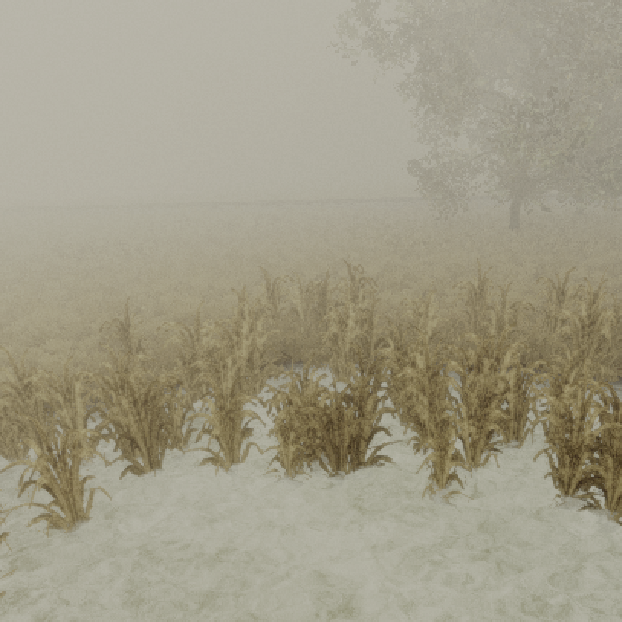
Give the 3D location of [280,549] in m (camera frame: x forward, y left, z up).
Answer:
(5.73, 0.37, -2.93)

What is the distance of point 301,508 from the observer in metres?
6.40

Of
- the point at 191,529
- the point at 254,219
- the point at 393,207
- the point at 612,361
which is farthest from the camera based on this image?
the point at 393,207

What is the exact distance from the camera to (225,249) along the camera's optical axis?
20013 millimetres

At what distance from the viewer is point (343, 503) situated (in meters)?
6.43

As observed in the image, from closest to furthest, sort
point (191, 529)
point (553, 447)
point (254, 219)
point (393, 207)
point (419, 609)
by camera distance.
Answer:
1. point (419, 609)
2. point (553, 447)
3. point (191, 529)
4. point (254, 219)
5. point (393, 207)

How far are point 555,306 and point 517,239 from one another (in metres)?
11.9

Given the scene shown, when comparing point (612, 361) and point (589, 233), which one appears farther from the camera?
point (589, 233)

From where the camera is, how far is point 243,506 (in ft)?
21.2

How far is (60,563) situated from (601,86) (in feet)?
62.7

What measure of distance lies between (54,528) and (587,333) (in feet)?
26.9

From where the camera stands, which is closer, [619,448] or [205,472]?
[619,448]

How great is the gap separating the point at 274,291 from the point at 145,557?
5500mm

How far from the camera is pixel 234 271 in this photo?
16.9 m

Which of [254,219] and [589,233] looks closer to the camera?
[589,233]

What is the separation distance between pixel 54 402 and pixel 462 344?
7.32 meters

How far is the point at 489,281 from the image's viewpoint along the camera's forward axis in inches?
366

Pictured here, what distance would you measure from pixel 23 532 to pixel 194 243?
17.6 metres

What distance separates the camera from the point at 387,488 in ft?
21.8

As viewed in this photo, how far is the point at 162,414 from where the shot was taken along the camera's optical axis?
6.91m

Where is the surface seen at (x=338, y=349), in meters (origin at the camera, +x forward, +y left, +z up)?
(8.61, -0.51, -0.71)

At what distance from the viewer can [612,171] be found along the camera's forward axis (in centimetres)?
1868
